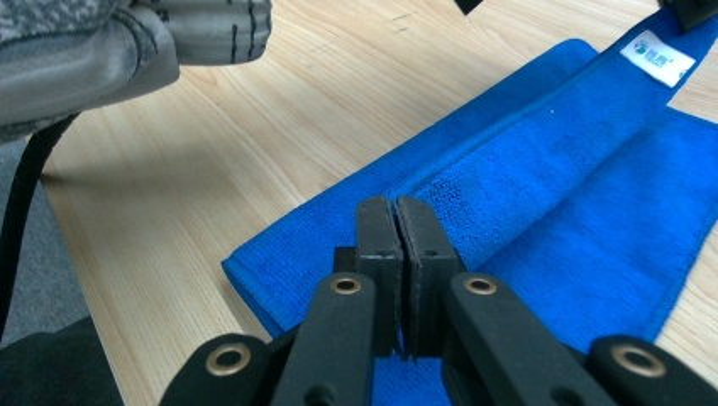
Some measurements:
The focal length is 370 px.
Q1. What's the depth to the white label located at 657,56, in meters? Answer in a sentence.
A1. Relative to the camera, the white label located at 657,56 sits at a depth of 0.212 m.

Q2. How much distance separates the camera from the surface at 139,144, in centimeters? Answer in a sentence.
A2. From the viewpoint of this photo, the surface at 139,144 is 24.3 cm away.

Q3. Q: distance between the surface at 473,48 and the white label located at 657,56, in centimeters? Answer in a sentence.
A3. The straight-line distance between the surface at 473,48 and the white label located at 657,56 is 13.9 cm.

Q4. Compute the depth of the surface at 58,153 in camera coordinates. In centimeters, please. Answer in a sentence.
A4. In this image, the depth of the surface at 58,153 is roughly 23.8 cm.

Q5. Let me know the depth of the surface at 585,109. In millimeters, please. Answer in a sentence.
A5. Seen from the camera, the surface at 585,109 lies at a depth of 194 mm.

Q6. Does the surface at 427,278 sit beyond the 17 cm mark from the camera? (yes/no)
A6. No

